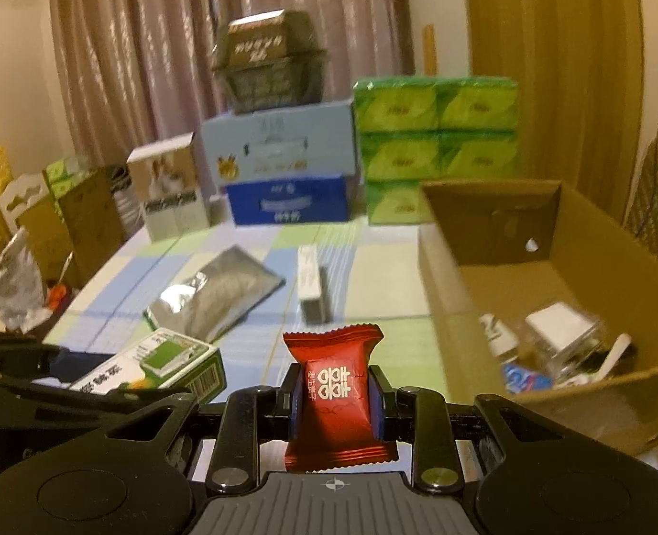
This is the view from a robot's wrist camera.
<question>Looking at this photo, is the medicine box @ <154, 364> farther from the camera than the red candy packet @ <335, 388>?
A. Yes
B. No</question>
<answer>A</answer>
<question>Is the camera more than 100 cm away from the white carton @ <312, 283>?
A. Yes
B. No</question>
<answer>B</answer>
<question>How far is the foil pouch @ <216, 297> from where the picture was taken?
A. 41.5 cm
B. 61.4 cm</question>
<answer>A</answer>
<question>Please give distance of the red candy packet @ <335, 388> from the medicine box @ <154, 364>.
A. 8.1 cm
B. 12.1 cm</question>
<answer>B</answer>
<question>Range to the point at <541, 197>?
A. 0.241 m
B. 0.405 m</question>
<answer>B</answer>
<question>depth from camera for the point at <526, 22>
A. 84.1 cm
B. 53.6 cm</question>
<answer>B</answer>
